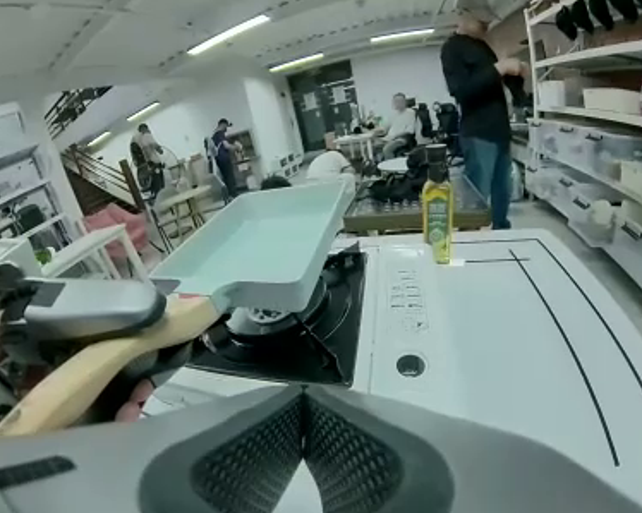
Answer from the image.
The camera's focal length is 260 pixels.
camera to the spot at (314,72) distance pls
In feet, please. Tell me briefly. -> Roughly 16.9 feet.
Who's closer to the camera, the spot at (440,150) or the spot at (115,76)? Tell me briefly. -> It's the spot at (440,150).
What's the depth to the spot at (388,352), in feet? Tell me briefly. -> It's roughly 0.7 feet from the lens.
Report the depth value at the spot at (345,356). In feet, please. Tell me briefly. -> Somewhere near 0.7 feet.
